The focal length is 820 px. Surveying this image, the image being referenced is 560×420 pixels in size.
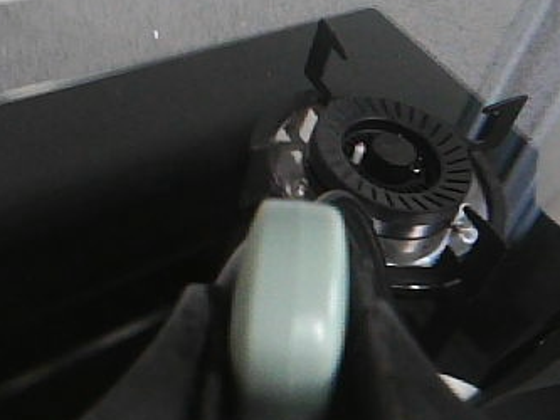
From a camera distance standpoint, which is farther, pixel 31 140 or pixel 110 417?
pixel 31 140

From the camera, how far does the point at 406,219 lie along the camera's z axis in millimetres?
502

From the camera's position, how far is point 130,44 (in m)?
0.61

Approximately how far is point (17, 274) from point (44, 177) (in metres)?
0.08

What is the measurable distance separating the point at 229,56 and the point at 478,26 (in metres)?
0.26

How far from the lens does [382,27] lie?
70.5 centimetres

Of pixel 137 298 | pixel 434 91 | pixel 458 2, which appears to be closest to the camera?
pixel 137 298

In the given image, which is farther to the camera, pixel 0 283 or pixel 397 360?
pixel 0 283

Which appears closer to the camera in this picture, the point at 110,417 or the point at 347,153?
the point at 110,417

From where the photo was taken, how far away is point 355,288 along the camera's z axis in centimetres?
12.2

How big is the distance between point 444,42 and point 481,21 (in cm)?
6.9

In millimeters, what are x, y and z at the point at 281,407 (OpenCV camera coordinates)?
(0, 25, 108)

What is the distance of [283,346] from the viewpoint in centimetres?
10.5

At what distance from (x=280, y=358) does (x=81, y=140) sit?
0.45 metres

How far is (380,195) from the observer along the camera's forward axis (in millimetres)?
504

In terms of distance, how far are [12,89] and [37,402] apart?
238mm

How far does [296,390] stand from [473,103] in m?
0.59

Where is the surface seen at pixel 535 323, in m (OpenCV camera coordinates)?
(0.102, 0.045, 0.333)

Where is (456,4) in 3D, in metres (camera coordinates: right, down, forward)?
(0.168, -0.196, 0.774)

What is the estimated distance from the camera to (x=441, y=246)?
0.52 metres

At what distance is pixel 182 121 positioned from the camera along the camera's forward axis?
1.858 feet

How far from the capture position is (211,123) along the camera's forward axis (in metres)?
0.57

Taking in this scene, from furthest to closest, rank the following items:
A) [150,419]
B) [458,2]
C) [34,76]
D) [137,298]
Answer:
[458,2] > [34,76] > [137,298] > [150,419]
